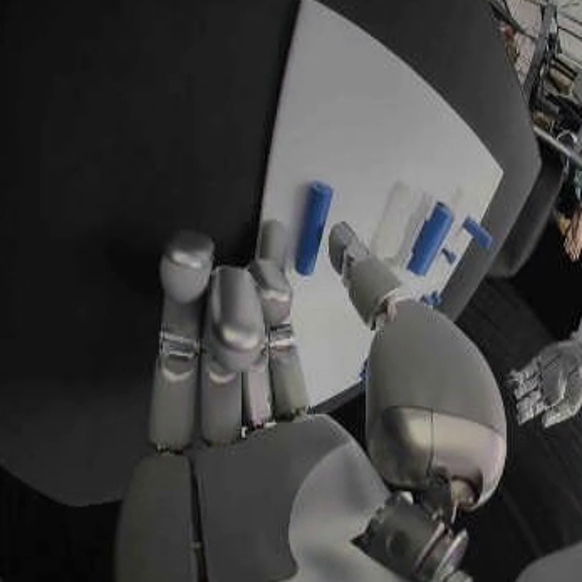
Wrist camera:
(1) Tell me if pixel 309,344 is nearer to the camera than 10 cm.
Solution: Nope
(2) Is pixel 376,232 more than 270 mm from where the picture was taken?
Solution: Nope
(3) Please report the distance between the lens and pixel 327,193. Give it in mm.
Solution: About 130 mm
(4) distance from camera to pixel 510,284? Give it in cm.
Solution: About 194.4 cm
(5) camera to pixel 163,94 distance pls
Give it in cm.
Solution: About 8.0 cm
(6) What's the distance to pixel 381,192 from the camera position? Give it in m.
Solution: About 0.163 m
